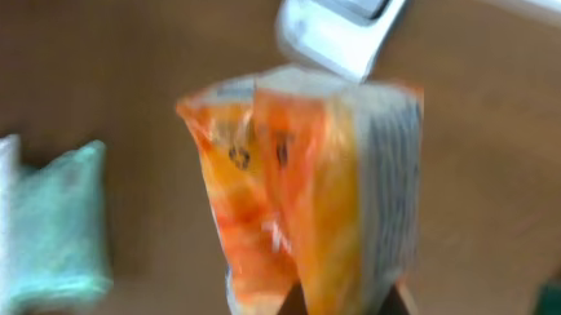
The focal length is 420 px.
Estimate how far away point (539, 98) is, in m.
0.396
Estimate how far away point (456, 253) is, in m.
0.364
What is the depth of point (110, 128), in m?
0.386
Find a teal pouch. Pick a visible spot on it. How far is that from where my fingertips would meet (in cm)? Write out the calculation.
Where the fingertips would meet: at (336, 307), depth ≈ 9.5 cm
Teal pouch: at (61, 279), depth ≈ 32.3 cm
Ahead = object depth - fingertip depth = 32.3 - 9.5 = 22.8 cm
Right of the fingertips ≈ -21.5 cm
Down from the fingertips ≈ 6.3 cm
Distance = √(ahead² + right² + down²) = √(22.8² + (-21.5)² + 6.3²) = 32.0 cm
